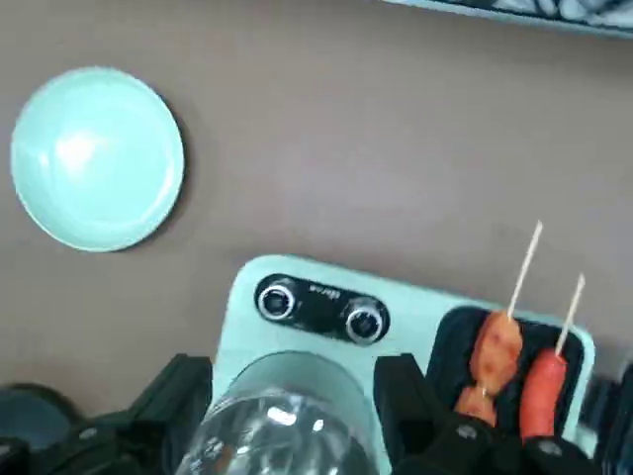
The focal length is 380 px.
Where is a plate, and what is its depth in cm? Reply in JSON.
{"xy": [97, 157], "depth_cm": 43.7}
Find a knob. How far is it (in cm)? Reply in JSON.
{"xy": [275, 301], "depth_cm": 36.6}
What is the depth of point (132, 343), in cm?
44.7
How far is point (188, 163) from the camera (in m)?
0.432
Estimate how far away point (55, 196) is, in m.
0.442
